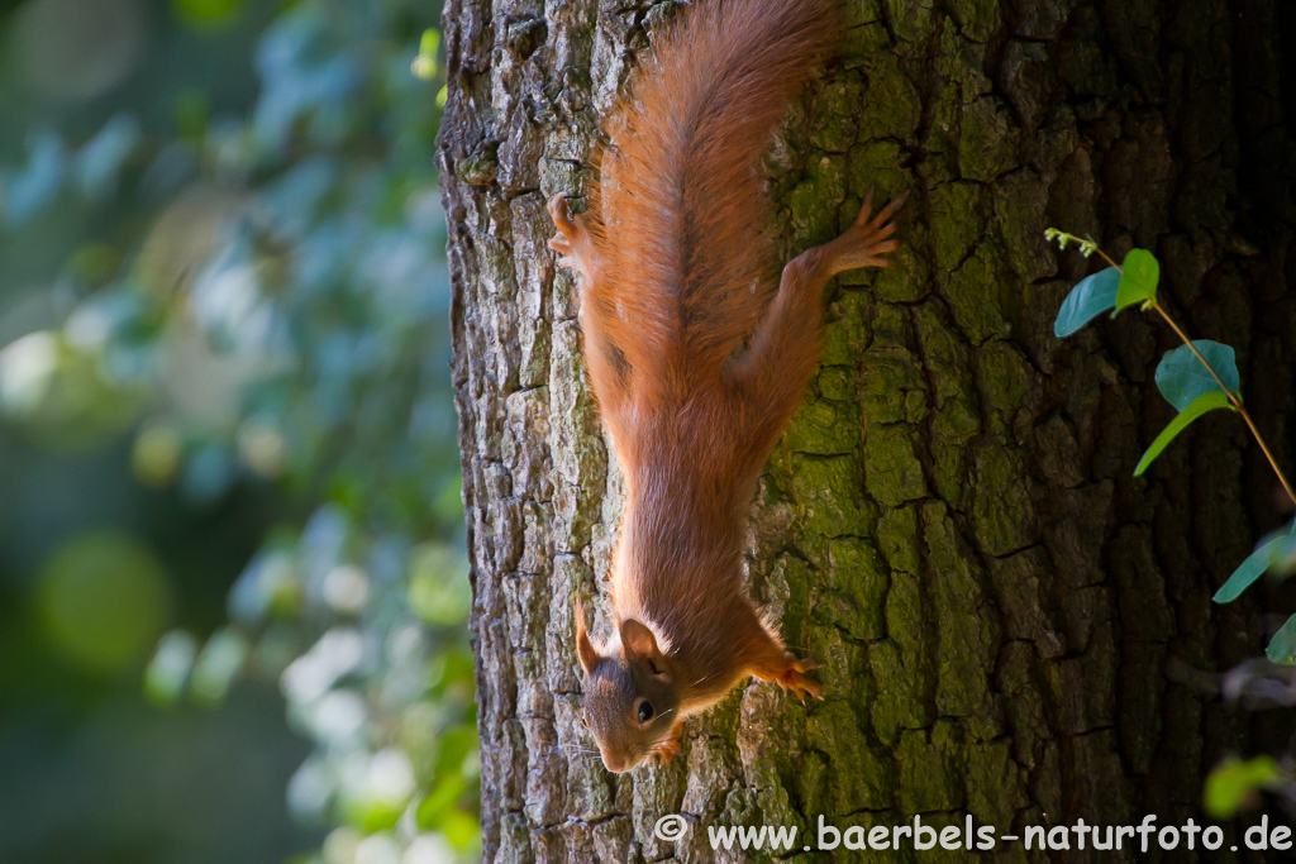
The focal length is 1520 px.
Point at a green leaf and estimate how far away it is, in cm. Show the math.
Location: (1181, 425)
Edges: (1134, 469), (1221, 392)
Size in the image = √((1221 - 1134)² + (469 - 392)²) = 116 px
Real size ≈ 4.5 cm
Depth = focal length · real size / size in the image = 1520 · 4.5 / 116 = 59.0 cm
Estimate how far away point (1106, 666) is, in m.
0.70
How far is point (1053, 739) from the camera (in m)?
0.70
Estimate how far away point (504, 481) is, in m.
0.80
